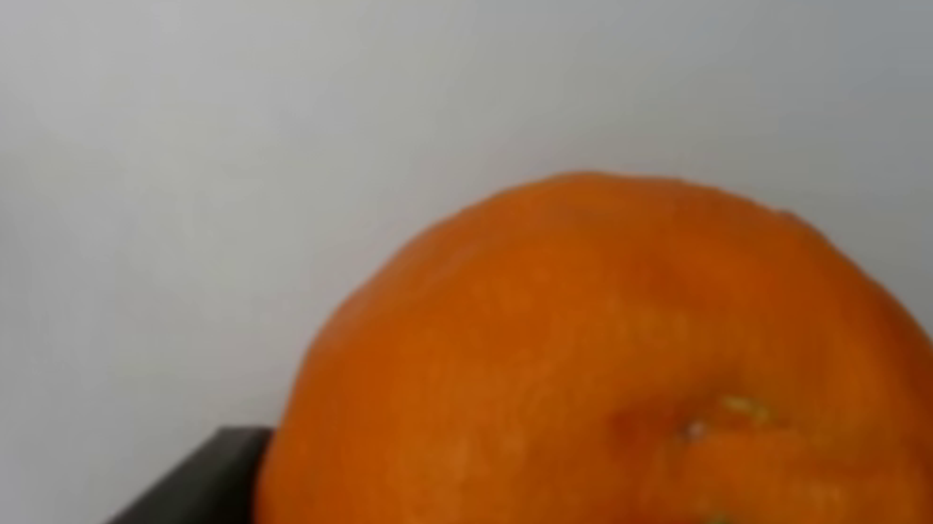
### What do the fingertips have to move, sideways, up/down and forward/back, to reach the orange at <636, 409>? Round it. Write numbers in words.
Zero centimetres left, two centimetres up and two centimetres back

